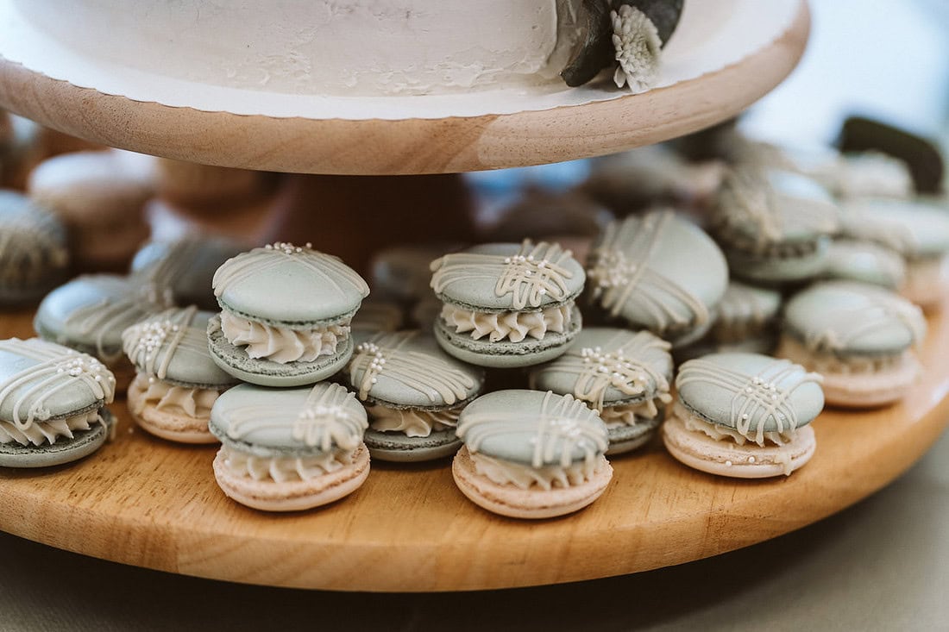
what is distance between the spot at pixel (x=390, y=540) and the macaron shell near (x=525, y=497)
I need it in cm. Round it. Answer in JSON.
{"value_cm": 4}
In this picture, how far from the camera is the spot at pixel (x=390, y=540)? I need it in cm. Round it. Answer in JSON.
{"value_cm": 43}
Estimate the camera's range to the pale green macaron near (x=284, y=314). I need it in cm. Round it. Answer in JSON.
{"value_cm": 44}
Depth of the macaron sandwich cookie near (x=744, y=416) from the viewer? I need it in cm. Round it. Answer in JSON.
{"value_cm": 46}
